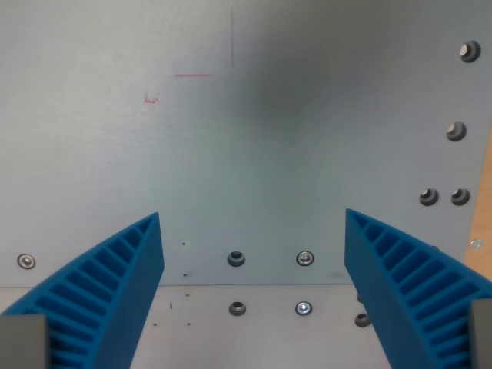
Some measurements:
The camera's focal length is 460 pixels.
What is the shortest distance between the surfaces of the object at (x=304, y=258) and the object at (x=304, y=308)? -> 0.045 m
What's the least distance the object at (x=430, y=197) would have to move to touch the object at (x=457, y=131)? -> 0.048 m
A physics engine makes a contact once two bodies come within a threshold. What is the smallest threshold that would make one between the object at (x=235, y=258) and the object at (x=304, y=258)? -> 0.053 m
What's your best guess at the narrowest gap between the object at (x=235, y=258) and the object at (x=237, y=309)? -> 0.044 m
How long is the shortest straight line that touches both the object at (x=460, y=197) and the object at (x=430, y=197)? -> 0.012 m
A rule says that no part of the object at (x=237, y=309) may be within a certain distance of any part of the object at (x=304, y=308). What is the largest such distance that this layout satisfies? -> 0.054 m
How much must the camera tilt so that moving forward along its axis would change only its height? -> 21 degrees
